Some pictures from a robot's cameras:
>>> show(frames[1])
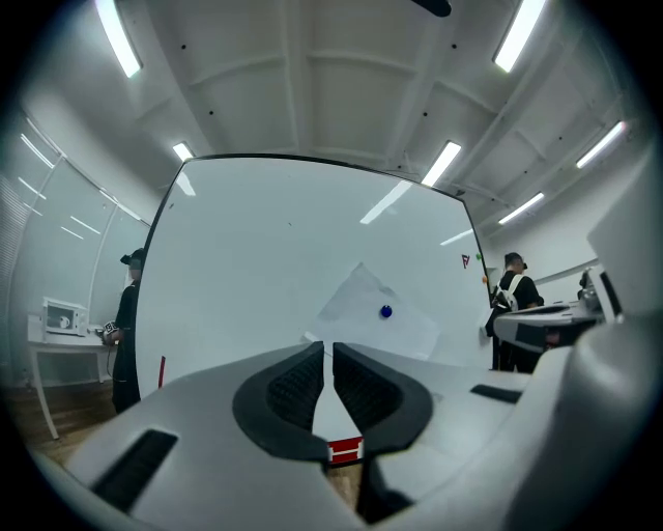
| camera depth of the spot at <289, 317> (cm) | 33.2 |
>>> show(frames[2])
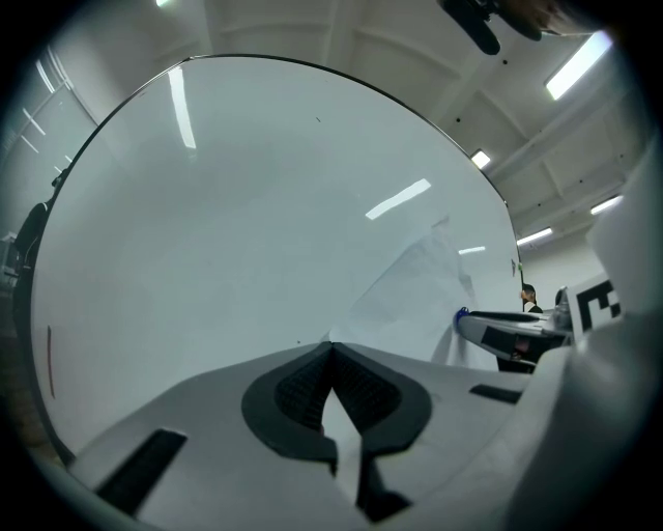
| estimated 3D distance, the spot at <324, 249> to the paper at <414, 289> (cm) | 10.3 |
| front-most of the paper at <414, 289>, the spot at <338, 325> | spot at <338, 325> |
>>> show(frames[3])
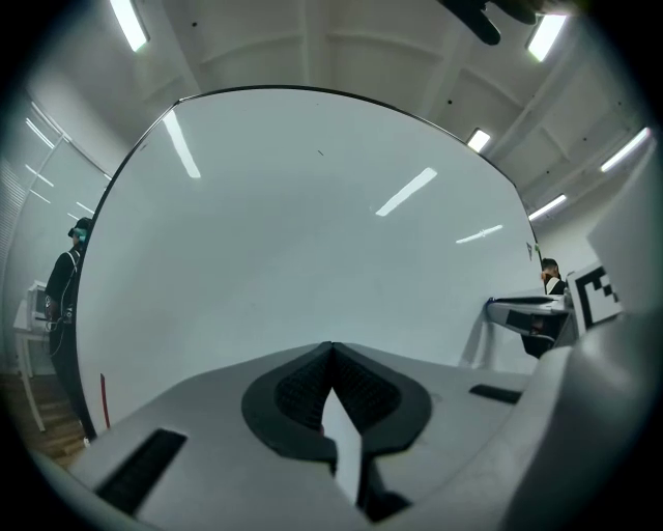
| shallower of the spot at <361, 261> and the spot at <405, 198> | spot at <361, 261> |
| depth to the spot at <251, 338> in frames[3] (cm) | 12.5 |
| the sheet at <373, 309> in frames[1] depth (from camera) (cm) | 37.4 |
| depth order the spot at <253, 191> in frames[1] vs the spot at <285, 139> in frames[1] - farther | spot at <285, 139> in frames[1] |
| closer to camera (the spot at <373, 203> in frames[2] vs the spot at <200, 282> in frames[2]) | spot at <200, 282> in frames[2] |
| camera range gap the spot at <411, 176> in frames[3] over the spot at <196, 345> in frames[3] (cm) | 9.9 |
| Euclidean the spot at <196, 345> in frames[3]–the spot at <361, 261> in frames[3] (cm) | 18.6 |
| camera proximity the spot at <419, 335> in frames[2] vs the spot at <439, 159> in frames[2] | spot at <419, 335> in frames[2] |
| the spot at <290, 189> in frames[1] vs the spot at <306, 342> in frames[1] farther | spot at <290, 189> in frames[1] |
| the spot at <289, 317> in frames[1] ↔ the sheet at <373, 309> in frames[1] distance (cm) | 20.2 |
